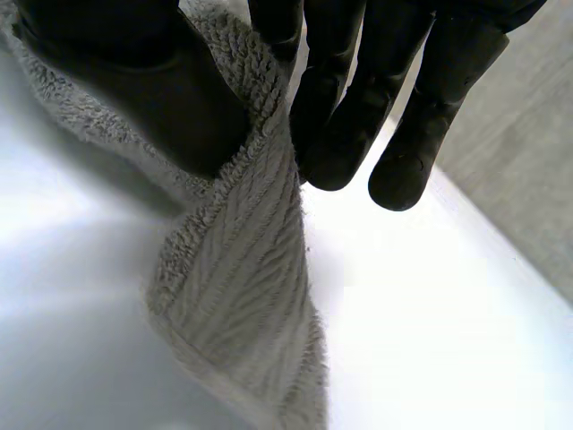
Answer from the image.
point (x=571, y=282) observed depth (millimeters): 501
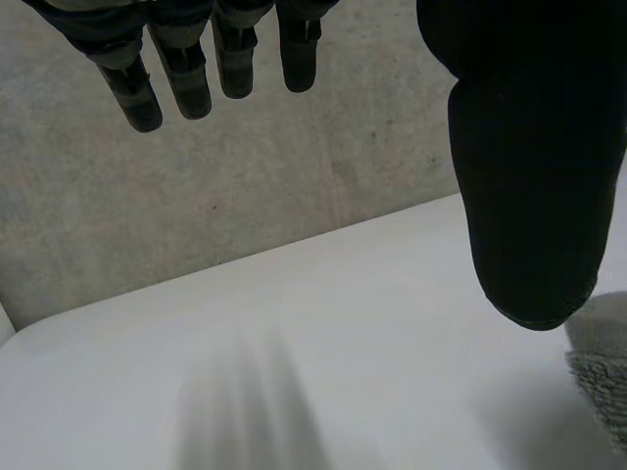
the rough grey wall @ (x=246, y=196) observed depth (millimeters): 667
